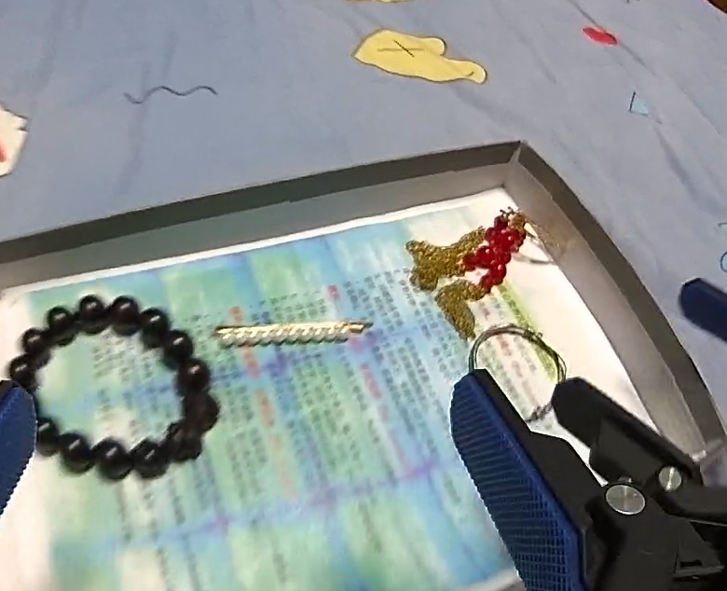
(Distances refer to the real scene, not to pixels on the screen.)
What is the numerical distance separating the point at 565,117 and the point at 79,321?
34.7cm

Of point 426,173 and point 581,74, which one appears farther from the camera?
point 581,74

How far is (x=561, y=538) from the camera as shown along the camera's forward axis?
0.077 m

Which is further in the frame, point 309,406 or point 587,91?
point 587,91

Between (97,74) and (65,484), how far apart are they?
0.270m

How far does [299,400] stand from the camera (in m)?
0.229

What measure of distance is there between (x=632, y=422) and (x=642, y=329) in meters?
0.119

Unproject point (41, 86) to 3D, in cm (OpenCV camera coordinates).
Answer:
(-20.6, -13.5, 31.2)

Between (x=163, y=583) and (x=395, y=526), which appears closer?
(x=163, y=583)

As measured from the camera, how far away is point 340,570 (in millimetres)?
192

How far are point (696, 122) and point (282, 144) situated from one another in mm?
369

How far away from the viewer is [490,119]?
1.202 feet

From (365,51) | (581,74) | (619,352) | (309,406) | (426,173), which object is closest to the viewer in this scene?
(309,406)

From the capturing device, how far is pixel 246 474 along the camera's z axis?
207 mm

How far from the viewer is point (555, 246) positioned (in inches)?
11.50

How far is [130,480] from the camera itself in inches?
7.67

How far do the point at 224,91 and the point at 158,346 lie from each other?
7.31 inches

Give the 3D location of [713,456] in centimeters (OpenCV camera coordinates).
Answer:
(15.0, 7.0, 20.3)

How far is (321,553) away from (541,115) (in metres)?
0.321

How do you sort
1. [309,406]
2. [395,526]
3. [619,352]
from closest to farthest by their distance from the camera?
[395,526] → [309,406] → [619,352]

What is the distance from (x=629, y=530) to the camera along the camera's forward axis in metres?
0.074

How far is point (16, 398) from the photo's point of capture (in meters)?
0.095

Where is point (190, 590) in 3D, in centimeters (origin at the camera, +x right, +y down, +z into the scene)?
(-5.5, 10.5, 17.6)
